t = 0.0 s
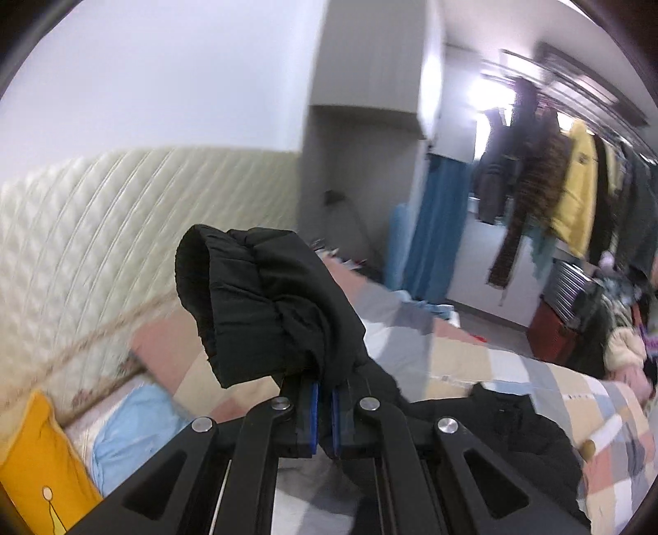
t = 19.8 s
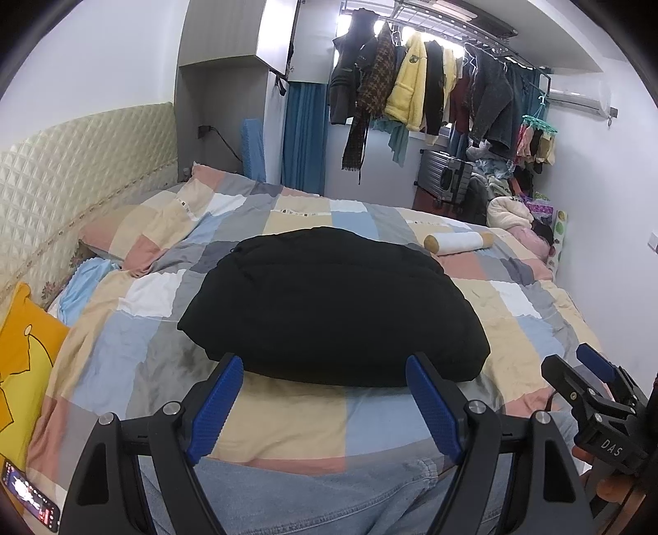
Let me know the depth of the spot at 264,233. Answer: 0.798 m
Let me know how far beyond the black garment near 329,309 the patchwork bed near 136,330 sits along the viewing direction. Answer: 0.057 m
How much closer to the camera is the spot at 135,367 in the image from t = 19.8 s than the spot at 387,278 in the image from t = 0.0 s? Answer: 0.651 m
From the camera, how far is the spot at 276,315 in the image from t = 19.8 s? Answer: 0.351 m
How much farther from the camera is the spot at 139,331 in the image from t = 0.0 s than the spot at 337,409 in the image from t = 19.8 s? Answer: 0.098 m
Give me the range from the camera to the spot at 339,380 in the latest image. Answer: 0.370 m
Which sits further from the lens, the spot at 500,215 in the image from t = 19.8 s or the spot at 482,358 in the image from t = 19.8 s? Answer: the spot at 500,215 in the image from t = 19.8 s
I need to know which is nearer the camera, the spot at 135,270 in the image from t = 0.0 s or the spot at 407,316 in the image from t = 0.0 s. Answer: the spot at 135,270 in the image from t = 0.0 s
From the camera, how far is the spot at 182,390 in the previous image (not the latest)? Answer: 0.420 m
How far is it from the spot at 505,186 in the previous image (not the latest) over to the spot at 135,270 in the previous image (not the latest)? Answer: 1.700 m
